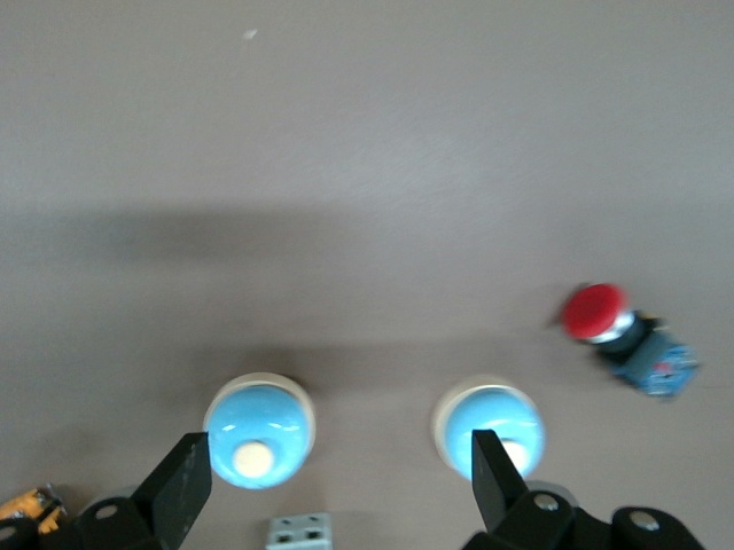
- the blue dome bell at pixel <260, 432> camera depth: 23.1 cm.
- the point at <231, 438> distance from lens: 22.9 cm.
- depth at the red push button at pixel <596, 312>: 25.3 cm.
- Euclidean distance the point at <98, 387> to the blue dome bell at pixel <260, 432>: 10.6 cm.
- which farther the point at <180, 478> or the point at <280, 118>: The point at <280, 118>.
